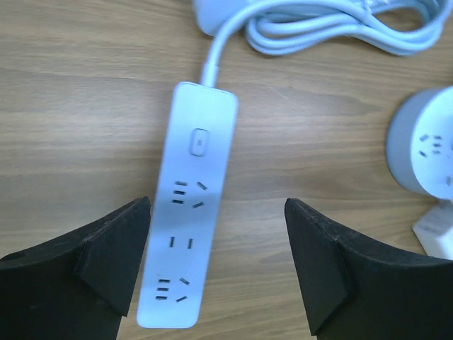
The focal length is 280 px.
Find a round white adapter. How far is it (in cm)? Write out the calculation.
Location: (419, 146)
Endpoints: (419, 92), (419, 193)
Apparent size = 193 − 92 = 101 px
Physical size ≈ 9.0 cm
Depth = focal length × physical size ÷ apparent size = 280 × 9.0 ÷ 101 = 25.0 cm
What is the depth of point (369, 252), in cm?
7.6
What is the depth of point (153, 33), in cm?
19.9
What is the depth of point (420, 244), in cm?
28.2
